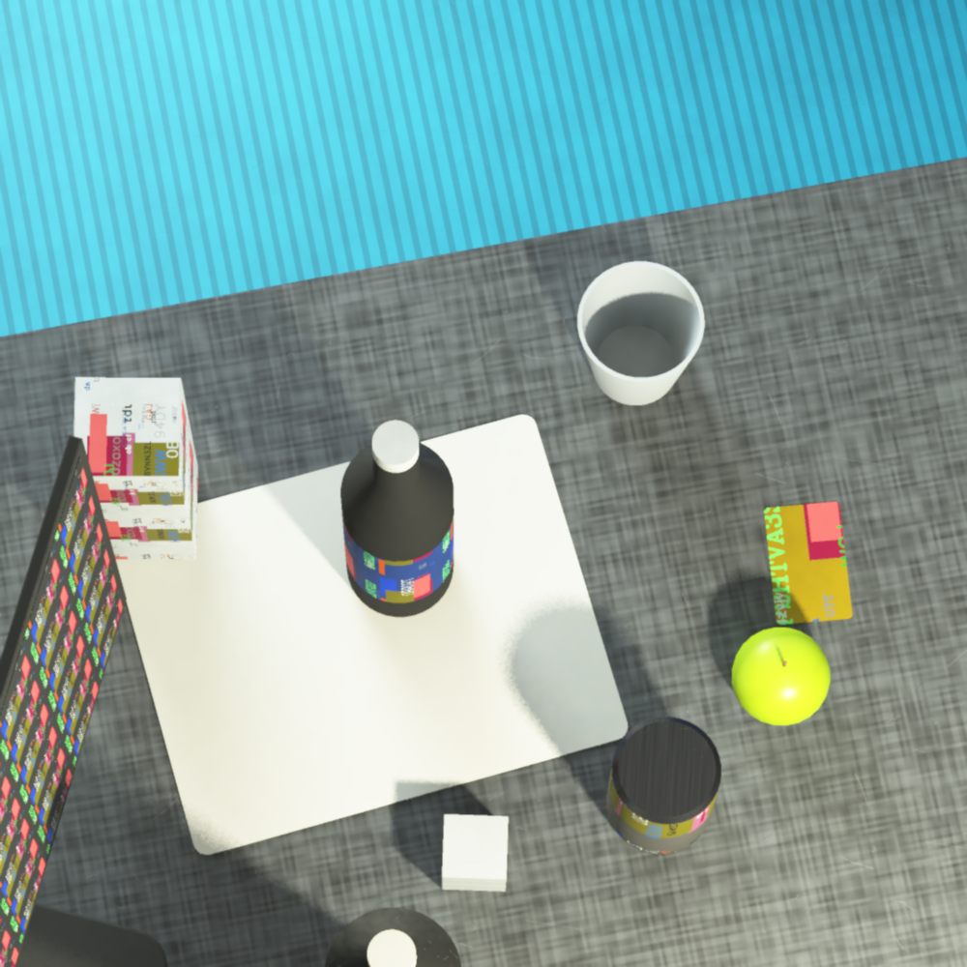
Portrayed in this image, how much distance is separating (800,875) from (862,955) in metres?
0.070

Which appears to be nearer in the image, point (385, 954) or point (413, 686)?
point (385, 954)

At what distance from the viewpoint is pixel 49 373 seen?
3125 millimetres

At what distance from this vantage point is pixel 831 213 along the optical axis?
3164mm

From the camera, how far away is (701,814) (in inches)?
115.80

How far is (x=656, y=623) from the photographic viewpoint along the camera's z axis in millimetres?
3077

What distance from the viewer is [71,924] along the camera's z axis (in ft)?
9.854

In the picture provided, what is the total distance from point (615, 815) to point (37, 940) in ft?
1.335

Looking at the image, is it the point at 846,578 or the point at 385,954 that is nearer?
the point at 385,954

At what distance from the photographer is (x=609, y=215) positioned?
381.5 cm

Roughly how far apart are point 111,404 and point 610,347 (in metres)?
0.413

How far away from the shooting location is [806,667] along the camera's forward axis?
3.007m

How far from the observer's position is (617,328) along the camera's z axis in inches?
123.31

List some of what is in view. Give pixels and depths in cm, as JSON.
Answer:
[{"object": "bottle", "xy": [398, 523], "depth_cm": 287.8}, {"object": "card", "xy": [807, 563], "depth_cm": 309.0}]

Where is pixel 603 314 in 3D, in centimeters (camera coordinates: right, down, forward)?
(8.5, -12.0, 309.7)

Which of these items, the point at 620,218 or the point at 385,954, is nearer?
the point at 385,954

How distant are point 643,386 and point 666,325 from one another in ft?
0.285

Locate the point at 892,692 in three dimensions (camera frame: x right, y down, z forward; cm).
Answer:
(28.7, 14.7, 306.5)
